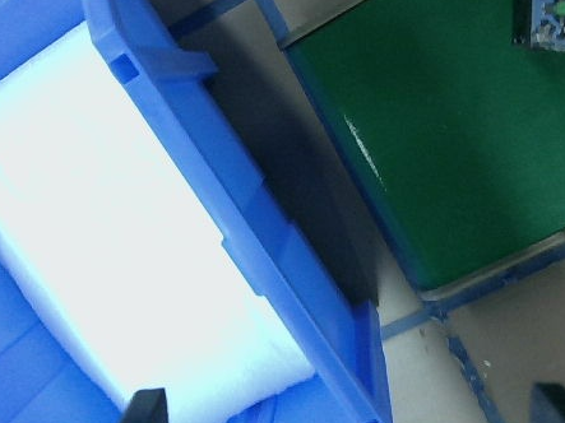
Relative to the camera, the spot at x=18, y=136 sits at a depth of 369 millimeters.
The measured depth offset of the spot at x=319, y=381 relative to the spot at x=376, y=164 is 60 millimeters.
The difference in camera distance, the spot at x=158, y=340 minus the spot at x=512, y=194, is 84 millimeters.
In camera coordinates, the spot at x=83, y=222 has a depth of 377 millimeters.
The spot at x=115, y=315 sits 386 millimeters from the camera.
